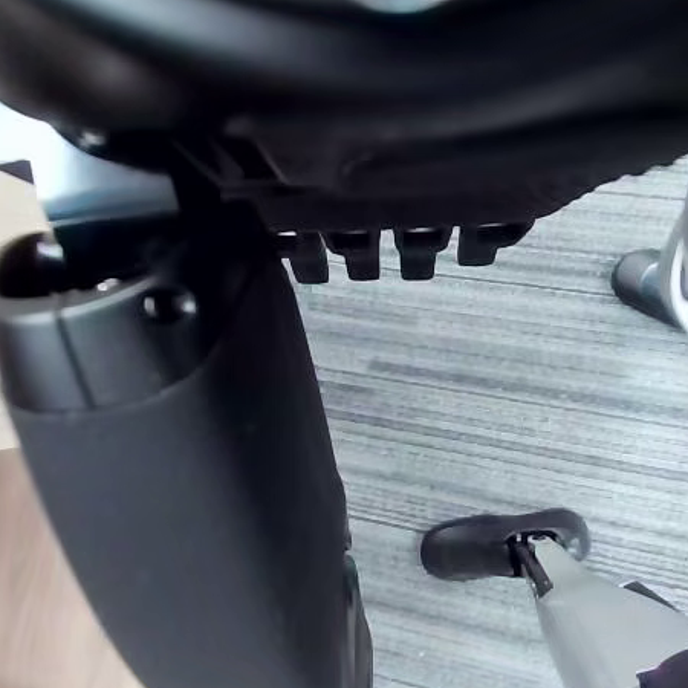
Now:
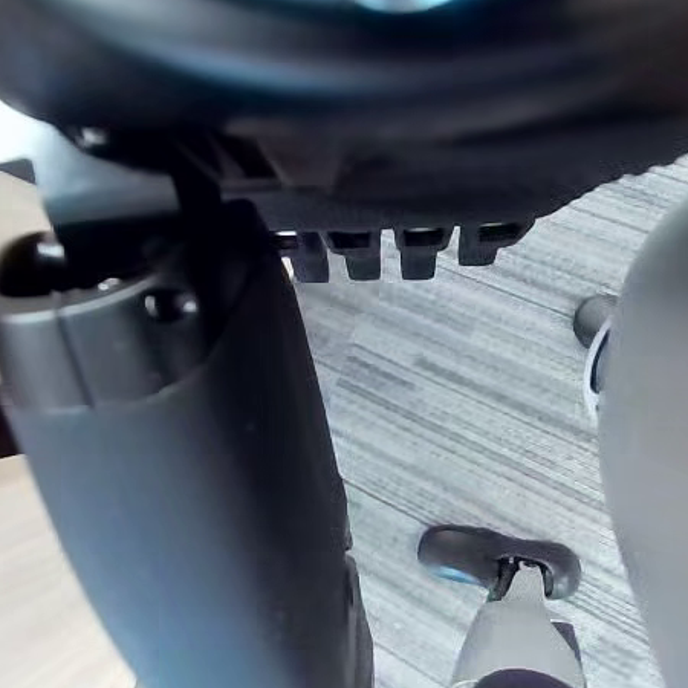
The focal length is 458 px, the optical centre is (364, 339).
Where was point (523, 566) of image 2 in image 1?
[533, 540]
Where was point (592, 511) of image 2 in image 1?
[585, 467]
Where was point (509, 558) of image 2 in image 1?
[516, 536]
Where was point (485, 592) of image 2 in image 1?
[505, 583]
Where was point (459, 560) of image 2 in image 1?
[468, 556]
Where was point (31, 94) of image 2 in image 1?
on the gripper
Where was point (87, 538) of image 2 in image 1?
on the gripper
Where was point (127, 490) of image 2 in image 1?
moved
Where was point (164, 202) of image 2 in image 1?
on the gripper
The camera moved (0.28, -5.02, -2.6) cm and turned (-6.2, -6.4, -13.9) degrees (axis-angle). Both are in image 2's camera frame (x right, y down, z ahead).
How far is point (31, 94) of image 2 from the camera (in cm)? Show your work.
Same point in image 1: it moves with the camera, so can't triangulate
Depth by eye ≈ 4.3 cm
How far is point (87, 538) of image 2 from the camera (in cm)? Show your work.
Same point in image 1: it moves with the camera, so can't triangulate
Depth by eye ≈ 5.3 cm
